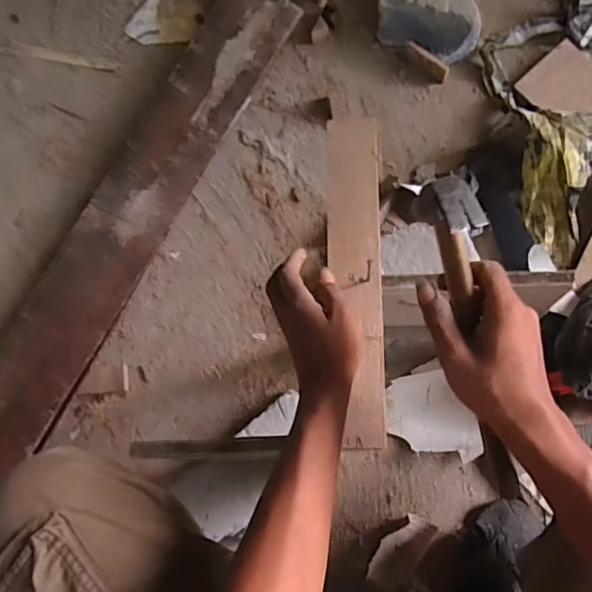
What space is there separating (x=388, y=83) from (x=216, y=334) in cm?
46.2

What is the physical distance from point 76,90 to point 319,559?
2.684 ft

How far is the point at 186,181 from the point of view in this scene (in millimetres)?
791

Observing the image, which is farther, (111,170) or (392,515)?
(111,170)

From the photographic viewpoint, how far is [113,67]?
906 mm

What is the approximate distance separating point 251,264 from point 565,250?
449mm

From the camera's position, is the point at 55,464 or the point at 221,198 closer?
the point at 55,464

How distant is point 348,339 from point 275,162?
440 millimetres

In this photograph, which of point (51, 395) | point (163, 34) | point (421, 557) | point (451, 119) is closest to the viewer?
point (421, 557)

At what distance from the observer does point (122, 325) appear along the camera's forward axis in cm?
78.3

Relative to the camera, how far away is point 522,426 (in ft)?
1.096

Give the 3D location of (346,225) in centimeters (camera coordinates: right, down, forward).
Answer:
(5.4, -6.9, 54.2)

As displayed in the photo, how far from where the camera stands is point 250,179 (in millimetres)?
819

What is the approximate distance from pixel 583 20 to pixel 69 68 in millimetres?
787

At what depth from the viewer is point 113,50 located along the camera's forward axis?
2.995 ft

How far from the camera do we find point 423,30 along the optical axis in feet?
2.637

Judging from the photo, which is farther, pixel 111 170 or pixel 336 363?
pixel 111 170

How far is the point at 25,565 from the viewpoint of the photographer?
0.415 m

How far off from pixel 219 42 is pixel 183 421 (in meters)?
0.558

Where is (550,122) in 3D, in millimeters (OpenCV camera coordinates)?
(353, -236, 719)

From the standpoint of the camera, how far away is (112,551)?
1.388 ft

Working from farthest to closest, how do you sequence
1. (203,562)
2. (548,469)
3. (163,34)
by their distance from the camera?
(163,34)
(203,562)
(548,469)

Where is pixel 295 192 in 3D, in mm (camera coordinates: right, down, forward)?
(5, -148, 810)
